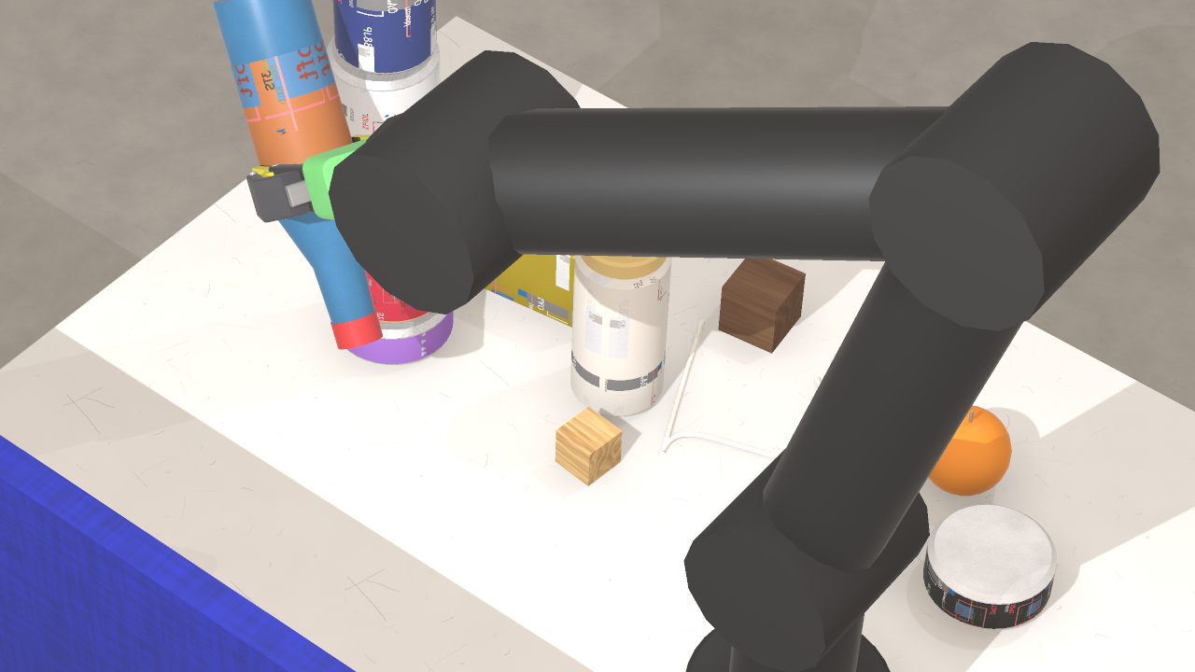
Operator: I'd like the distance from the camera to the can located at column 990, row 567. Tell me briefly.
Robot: Approximately 6.3 ft.
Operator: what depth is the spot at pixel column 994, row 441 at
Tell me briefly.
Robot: Estimated at 6.5 ft.
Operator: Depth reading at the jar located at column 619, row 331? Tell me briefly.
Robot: I'd say 6.5 ft.
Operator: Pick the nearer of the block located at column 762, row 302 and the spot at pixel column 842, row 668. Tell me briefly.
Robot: Should be the spot at pixel column 842, row 668.
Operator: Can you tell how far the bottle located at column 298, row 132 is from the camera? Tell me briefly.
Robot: Around 6.0 ft.
